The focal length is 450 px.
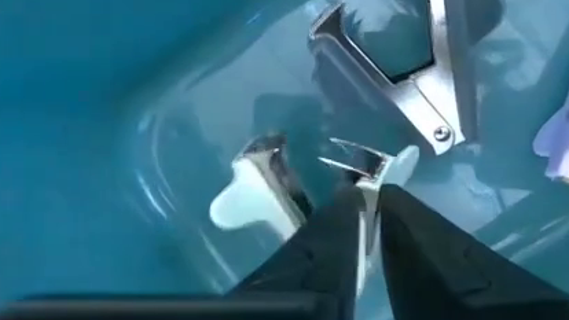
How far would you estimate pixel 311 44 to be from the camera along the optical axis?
0.14 metres

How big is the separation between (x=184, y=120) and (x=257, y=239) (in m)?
0.05

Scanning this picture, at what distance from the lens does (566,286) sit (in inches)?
4.86

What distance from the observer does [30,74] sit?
106mm

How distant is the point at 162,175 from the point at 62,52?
6.3 cm

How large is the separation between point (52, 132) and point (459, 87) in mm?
115

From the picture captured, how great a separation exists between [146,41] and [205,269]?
0.08 m

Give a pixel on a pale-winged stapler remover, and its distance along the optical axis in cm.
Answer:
[252,187], 13.3 cm

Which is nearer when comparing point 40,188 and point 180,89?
point 40,188

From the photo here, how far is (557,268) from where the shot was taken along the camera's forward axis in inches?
5.08

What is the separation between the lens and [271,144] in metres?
0.14

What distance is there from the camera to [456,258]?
0.222ft

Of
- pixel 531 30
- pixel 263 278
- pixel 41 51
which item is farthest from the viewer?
pixel 531 30

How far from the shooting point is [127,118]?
15.1 centimetres

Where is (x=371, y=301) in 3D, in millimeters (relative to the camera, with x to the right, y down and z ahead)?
(30, 49, 156)

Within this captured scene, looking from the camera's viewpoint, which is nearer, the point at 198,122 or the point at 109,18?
the point at 109,18

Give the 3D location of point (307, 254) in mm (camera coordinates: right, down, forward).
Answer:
(4, 15, 71)

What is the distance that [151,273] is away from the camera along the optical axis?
149 millimetres
